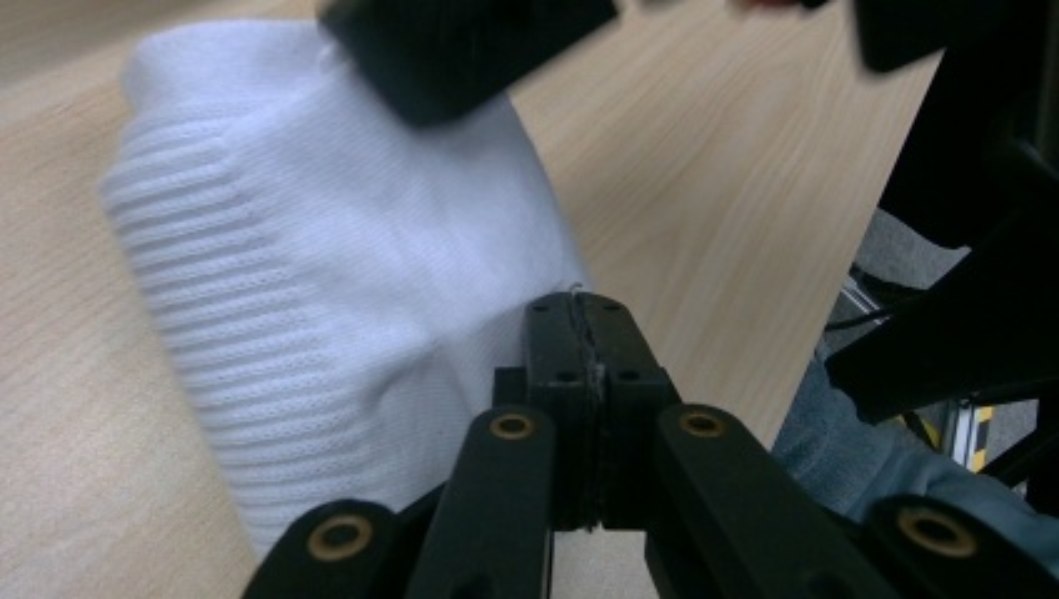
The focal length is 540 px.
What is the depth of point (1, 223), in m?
0.11
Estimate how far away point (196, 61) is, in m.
0.07
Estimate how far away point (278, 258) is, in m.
0.07
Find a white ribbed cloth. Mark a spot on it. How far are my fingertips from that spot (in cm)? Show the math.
Where the fingertips would meet: pixel (575, 335), depth ≈ 11.4 cm
White ribbed cloth: pixel (348, 243), depth ≈ 8.4 cm
Forward = object depth - fingertip depth = 8.4 - 11.4 = -3.0 cm
Right of the fingertips ≈ -3.8 cm
Down from the fingertips ≈ -1.6 cm
Straight-line distance = √(forward² + right² + down²) = √((-3.0)² + (-3.8)² + (-1.6)²) = 5.1 cm
